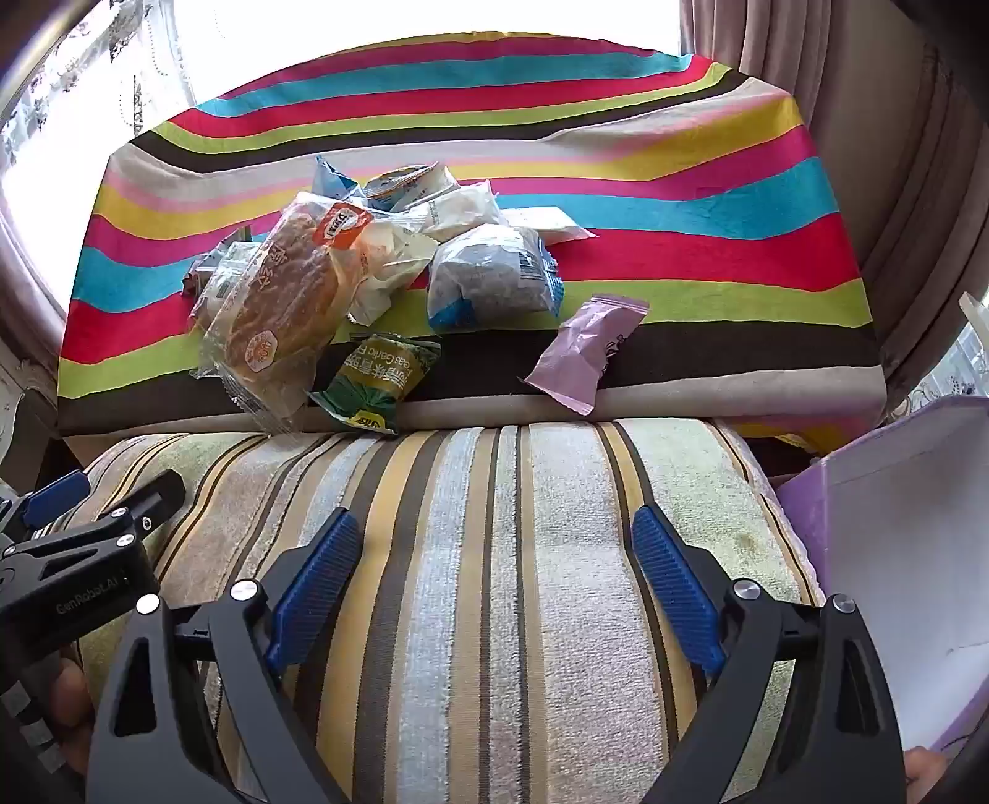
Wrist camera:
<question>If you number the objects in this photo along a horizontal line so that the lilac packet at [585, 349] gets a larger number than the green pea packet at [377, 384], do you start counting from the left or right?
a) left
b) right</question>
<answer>a</answer>
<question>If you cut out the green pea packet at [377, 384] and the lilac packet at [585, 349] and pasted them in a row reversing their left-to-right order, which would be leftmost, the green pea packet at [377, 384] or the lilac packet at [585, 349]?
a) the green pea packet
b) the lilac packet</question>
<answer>b</answer>
